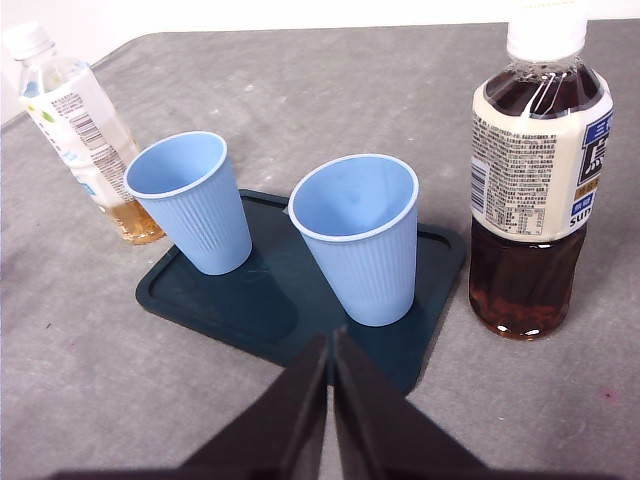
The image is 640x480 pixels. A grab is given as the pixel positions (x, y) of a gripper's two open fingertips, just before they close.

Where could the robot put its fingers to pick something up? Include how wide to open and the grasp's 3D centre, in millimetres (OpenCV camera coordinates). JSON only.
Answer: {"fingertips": [[139, 214], [240, 165]], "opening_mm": 90, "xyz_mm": [-112, -40, 369]}

